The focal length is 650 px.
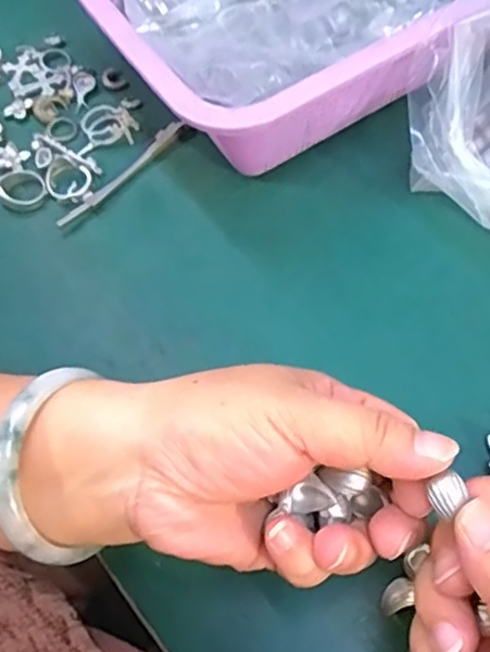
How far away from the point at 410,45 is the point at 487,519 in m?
0.239

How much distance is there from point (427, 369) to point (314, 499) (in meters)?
0.135

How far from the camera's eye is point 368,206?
0.382m

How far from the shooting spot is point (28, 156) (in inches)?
16.34

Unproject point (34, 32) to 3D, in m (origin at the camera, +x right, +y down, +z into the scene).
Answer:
(-0.140, -0.200, 0.468)

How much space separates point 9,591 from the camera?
0.216 m

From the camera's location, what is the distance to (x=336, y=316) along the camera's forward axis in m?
0.350

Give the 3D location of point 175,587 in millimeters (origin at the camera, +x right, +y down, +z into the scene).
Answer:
(-31, 120, 301)

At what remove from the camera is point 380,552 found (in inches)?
8.37

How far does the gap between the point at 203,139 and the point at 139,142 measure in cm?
3.9

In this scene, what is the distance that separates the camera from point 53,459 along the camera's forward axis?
223 mm

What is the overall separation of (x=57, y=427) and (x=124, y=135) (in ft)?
0.799

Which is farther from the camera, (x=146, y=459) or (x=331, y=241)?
(x=331, y=241)

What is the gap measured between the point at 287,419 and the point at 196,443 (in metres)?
0.030

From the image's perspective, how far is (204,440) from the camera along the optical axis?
0.207 m

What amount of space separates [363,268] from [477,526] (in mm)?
194

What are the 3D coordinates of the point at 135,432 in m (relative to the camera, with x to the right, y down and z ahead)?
(-0.035, 0.035, 0.218)

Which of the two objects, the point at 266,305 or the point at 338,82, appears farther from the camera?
the point at 266,305

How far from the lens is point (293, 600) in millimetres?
293

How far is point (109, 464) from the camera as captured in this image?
220 millimetres

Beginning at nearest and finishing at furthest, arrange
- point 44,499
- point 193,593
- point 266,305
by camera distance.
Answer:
point 44,499 < point 193,593 < point 266,305

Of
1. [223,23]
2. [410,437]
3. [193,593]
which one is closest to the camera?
[410,437]

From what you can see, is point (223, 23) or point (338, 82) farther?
point (223, 23)
